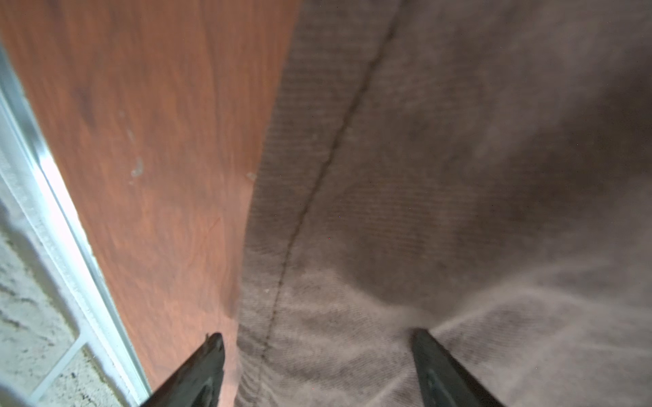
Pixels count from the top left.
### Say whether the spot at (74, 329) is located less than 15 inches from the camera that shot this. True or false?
True

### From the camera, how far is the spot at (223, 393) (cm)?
14.6 centimeters

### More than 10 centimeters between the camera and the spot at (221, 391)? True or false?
True

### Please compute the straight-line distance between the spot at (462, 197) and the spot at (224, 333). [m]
0.116 meters

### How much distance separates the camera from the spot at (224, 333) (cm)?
11.2 centimeters

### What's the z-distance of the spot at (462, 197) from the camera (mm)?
62 millimeters

